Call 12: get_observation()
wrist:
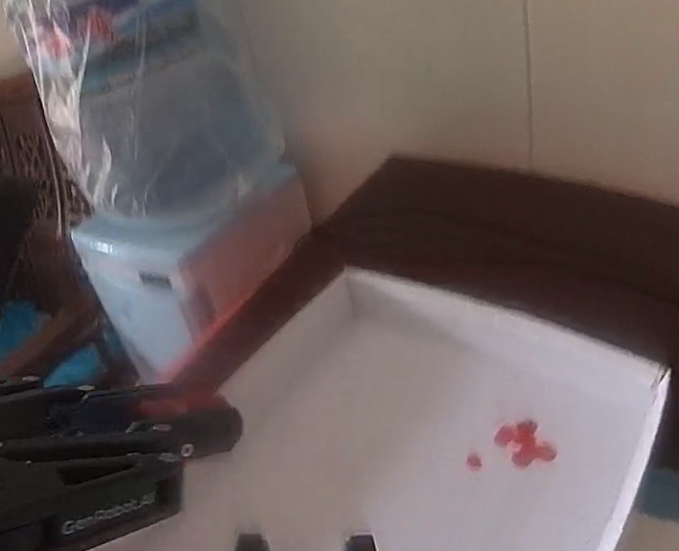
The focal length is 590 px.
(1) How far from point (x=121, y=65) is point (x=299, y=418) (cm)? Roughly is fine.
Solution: approximately 45 cm
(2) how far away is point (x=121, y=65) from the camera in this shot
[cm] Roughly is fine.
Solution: approximately 60 cm
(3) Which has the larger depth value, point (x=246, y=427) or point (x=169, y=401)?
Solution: point (x=246, y=427)
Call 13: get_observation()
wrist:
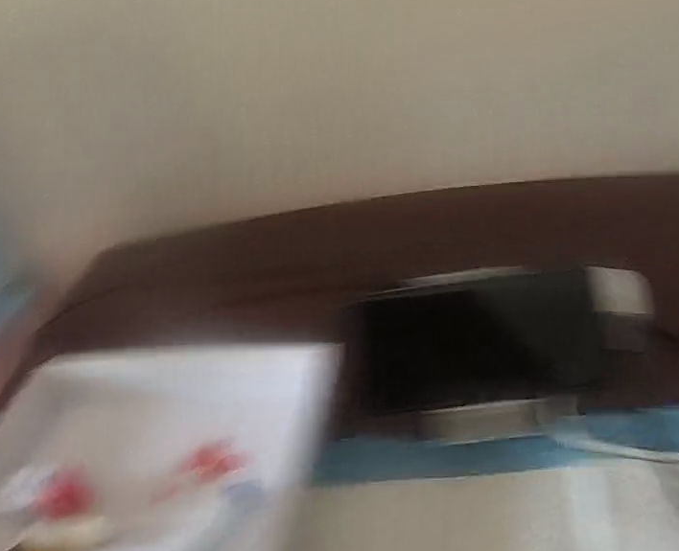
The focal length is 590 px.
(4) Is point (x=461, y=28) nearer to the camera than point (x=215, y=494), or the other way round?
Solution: point (x=215, y=494)
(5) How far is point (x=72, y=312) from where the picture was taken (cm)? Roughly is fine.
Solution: approximately 59 cm
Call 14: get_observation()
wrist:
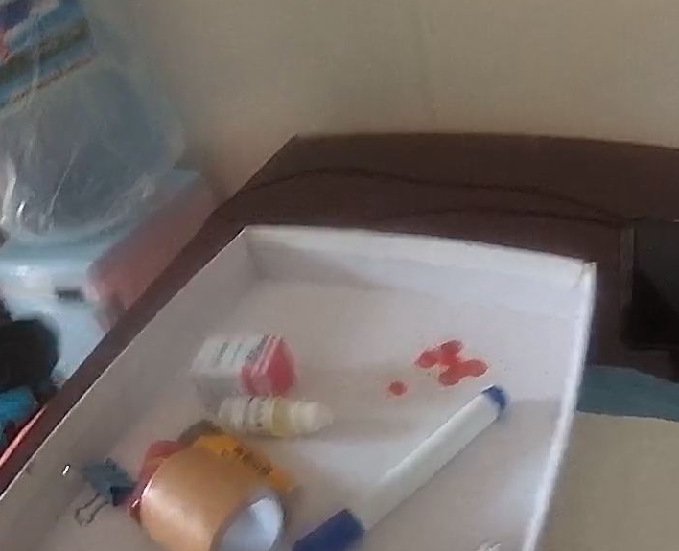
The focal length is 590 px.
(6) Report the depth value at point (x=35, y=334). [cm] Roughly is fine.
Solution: approximately 14 cm
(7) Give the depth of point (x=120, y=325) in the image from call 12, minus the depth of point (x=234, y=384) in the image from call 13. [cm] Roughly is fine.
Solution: 45 cm
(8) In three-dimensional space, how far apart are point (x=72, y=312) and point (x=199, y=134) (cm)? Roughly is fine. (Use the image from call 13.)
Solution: approximately 25 cm
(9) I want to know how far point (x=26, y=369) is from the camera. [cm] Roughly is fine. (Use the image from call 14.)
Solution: approximately 13 cm
